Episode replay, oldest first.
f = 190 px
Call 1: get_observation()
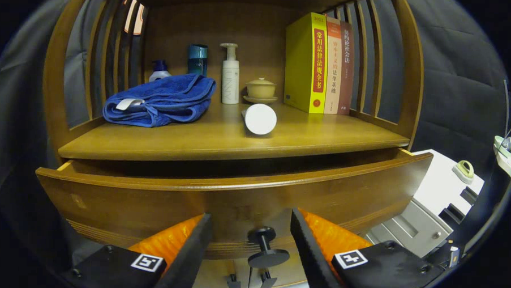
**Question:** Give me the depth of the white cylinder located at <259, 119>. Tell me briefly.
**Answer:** It's roughly 0.22m from the lens.

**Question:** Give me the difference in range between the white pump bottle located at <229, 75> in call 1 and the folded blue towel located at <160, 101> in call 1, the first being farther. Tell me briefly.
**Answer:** The white pump bottle located at <229, 75> in call 1 sits 0.20m further back.

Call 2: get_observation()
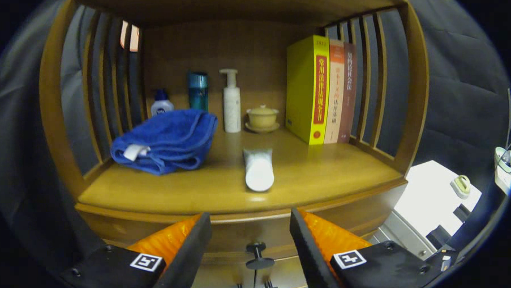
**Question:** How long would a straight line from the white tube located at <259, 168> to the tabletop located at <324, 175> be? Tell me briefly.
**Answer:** Somewhere around 0.11m.

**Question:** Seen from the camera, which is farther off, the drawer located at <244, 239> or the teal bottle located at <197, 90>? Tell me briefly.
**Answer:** The teal bottle is more distant.

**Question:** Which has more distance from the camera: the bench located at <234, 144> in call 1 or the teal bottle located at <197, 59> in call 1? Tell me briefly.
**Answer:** The teal bottle lies farther out.

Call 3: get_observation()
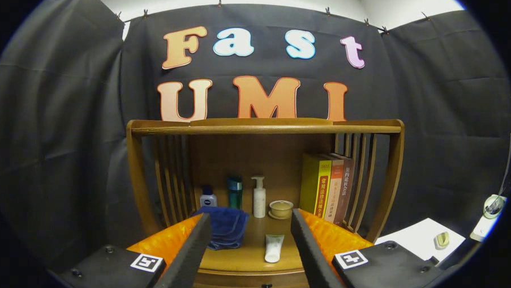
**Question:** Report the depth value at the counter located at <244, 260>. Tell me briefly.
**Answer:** Estimated at 0.42m.

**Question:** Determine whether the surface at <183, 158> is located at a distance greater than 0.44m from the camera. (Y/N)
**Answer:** Y

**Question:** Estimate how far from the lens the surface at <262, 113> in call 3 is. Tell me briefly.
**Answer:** Maybe 1.07m.

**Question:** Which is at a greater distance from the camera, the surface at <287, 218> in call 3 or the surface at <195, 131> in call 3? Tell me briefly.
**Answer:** The surface at <287, 218> in call 3 is further away.

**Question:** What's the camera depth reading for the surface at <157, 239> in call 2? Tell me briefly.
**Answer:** It's about 0.09m away.

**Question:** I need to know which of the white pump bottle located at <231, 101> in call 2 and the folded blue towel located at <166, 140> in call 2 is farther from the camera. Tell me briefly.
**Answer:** It would be the white pump bottle.

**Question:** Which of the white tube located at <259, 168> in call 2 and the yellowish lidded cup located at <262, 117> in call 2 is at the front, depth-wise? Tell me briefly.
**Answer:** Going with the white tube.

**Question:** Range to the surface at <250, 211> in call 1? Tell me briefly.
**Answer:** Looks like 0.13m.

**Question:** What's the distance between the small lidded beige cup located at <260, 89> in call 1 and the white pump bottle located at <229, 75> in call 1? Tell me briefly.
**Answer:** It's about 0.09m.

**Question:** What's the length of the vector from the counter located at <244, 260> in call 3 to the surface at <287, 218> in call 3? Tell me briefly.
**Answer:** approx 0.29m

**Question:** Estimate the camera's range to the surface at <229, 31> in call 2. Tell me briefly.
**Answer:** The depth is 0.41m.

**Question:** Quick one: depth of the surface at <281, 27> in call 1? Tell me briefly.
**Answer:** Approximately 0.44m.

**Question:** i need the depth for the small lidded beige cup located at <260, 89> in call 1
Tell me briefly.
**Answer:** Approximately 0.45m.

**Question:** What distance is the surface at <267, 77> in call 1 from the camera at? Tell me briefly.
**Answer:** The surface at <267, 77> in call 1 sits about 0.50m away.

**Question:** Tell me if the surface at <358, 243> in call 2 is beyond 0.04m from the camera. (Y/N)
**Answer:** Y

